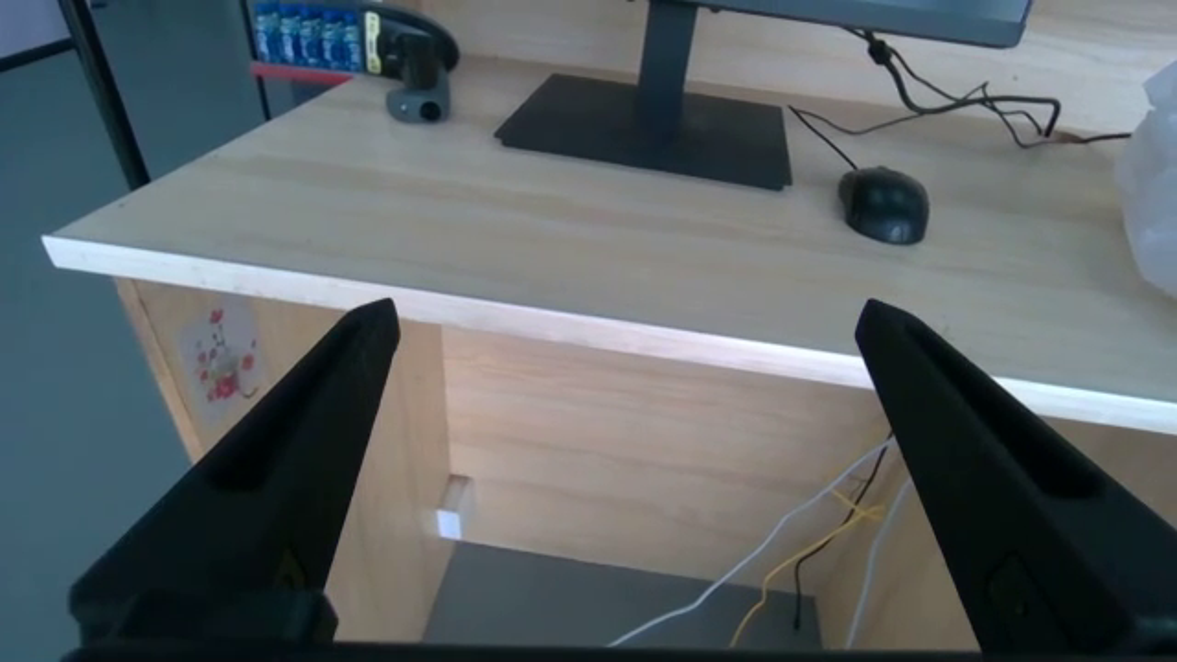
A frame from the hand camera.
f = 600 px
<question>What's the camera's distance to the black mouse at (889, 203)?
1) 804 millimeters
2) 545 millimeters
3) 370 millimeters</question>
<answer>3) 370 millimeters</answer>
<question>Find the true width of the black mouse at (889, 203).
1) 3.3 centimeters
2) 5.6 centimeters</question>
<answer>2) 5.6 centimeters</answer>
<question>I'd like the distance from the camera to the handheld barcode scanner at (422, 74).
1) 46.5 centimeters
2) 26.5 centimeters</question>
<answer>1) 46.5 centimeters</answer>
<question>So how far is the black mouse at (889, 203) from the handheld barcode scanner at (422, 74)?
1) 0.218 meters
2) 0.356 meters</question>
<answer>2) 0.356 meters</answer>
